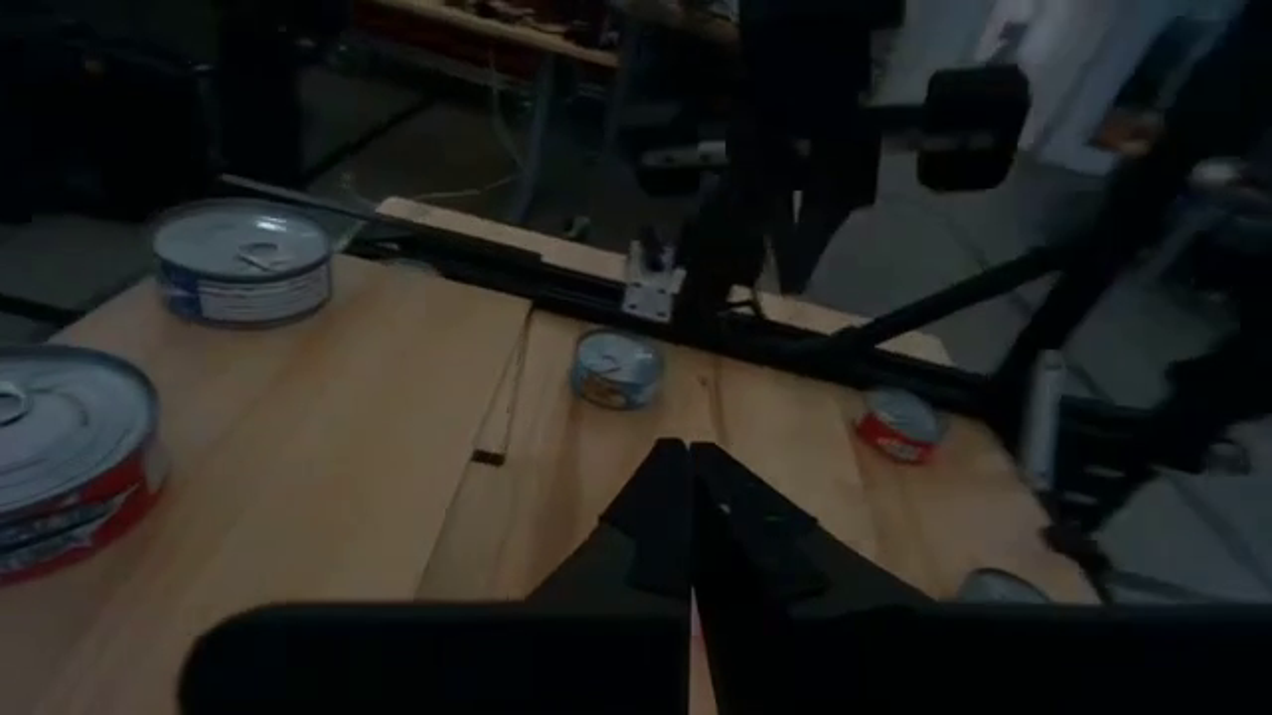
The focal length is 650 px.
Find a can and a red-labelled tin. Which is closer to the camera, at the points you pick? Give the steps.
Can: pixel (82, 455), depth ≈ 21.1 cm
Red-labelled tin: pixel (899, 426), depth ≈ 62.9 cm
Comparison: 21.1 < 62.9
Closer to the camera: can
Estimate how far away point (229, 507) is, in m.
0.242
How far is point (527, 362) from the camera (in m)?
0.615
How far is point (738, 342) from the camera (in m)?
0.713
